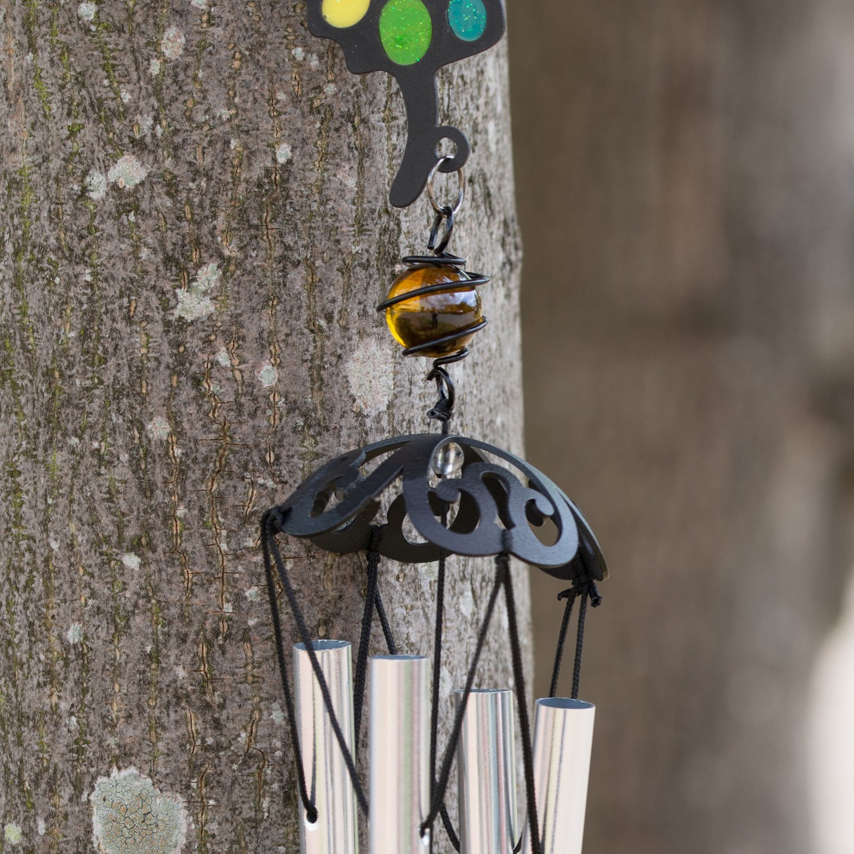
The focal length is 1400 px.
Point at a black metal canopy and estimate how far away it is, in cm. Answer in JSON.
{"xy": [438, 500], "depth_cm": 25.9}
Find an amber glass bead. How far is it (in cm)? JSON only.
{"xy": [434, 309], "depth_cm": 25.6}
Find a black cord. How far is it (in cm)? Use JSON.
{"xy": [284, 679], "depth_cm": 25.2}
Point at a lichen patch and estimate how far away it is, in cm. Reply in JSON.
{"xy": [370, 376], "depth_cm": 28.0}
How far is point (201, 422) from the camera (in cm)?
27.2
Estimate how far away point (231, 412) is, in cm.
27.2
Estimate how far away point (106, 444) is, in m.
0.27
